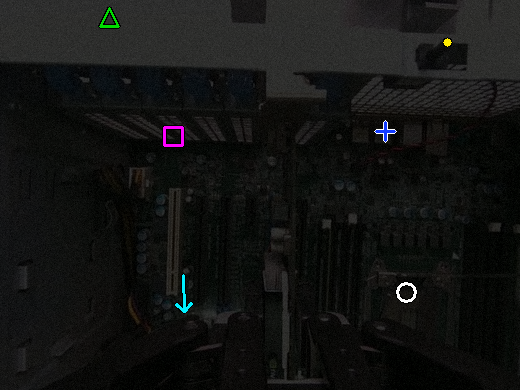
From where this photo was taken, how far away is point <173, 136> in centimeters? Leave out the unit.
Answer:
23.8
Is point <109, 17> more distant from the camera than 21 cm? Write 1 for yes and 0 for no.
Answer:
0
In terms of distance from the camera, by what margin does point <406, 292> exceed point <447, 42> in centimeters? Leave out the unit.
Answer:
15.9
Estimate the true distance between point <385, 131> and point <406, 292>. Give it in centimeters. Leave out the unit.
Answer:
13.5
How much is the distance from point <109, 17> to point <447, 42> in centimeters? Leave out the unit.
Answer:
11.8
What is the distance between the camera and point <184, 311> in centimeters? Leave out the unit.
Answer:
26.6
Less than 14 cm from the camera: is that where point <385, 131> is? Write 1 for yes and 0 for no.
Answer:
0
